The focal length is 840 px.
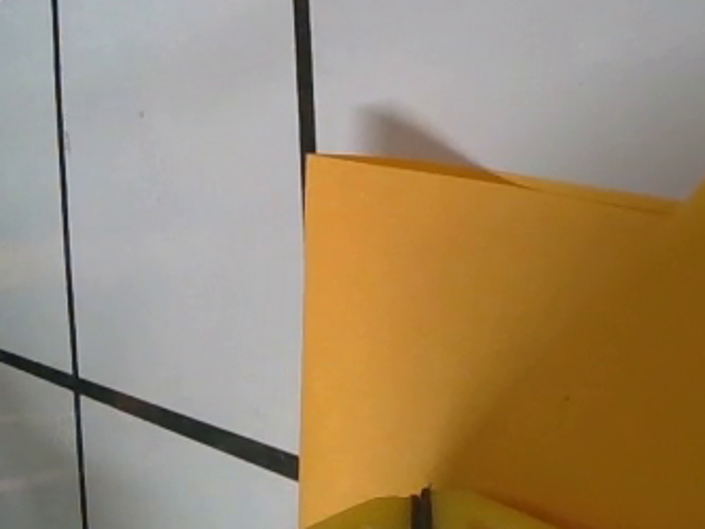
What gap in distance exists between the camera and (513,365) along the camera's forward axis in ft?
0.269

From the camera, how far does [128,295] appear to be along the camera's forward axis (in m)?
0.171

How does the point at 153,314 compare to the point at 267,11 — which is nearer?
the point at 267,11

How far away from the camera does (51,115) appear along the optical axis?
0.200m

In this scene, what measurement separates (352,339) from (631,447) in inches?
1.49

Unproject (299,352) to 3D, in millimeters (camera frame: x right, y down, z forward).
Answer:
(-7, 13, 123)

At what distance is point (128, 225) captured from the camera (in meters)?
0.168

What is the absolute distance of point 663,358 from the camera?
70 mm

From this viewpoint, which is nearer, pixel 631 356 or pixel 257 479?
pixel 631 356

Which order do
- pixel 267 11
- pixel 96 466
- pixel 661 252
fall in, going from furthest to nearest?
pixel 96 466
pixel 267 11
pixel 661 252

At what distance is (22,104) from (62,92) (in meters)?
0.029

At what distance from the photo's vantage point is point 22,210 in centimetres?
22.2

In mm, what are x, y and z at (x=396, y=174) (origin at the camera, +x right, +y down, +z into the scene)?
(5, -10, 93)

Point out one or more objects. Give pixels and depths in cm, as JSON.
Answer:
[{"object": "paper", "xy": [619, 373], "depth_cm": 7.3}]

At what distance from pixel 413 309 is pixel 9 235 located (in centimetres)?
17.3

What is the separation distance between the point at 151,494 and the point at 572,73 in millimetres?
126

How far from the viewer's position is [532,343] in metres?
0.080

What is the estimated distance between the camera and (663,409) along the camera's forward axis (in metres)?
0.070
